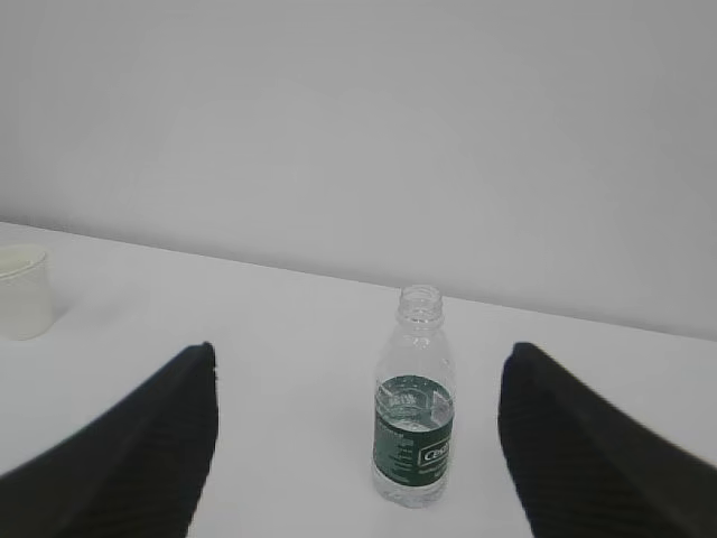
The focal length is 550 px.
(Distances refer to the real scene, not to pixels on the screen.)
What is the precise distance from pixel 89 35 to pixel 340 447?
1.895 feet

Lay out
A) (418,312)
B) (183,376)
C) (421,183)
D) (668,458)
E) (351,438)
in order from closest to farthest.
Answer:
(668,458), (183,376), (418,312), (351,438), (421,183)

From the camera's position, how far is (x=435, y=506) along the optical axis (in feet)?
1.398

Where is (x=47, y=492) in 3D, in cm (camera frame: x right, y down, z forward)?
(-3.8, 3.0, 6.8)

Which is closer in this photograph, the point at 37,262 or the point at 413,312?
the point at 413,312

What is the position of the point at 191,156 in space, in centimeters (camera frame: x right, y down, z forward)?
(-22.5, -12.2, 72.9)

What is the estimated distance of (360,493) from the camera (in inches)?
17.15

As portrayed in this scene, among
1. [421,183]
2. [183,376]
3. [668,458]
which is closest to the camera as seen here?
[668,458]

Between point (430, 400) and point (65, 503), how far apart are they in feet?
1.101

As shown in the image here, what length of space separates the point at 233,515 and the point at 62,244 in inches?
21.41

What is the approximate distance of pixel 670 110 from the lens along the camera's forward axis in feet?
1.802

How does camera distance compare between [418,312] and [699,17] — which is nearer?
[418,312]

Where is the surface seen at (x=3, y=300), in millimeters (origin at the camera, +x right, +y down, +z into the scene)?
(-368, 54, 571)

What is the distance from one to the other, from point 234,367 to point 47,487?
1.683ft

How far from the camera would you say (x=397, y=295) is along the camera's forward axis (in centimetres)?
69.0

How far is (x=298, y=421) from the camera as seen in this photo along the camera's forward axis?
1.642 ft

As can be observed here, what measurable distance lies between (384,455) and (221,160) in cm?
45.9

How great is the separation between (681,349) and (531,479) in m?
0.602

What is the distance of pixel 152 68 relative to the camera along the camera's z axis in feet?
2.240

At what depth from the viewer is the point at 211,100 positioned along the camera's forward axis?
0.682 meters

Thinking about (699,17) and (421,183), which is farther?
(421,183)

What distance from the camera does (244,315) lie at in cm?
64.5

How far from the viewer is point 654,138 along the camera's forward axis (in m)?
0.566
